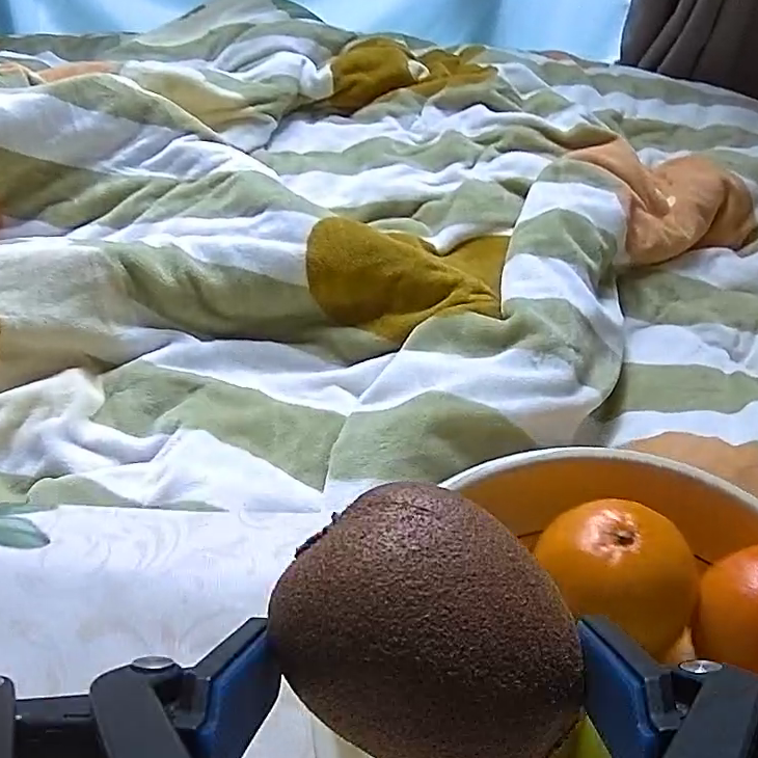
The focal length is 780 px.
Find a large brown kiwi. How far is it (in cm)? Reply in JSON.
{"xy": [414, 624], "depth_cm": 11.9}
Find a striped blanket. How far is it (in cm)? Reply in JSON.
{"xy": [247, 254], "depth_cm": 62.0}
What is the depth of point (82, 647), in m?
0.251
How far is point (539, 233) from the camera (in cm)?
66.2
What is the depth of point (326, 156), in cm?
83.1
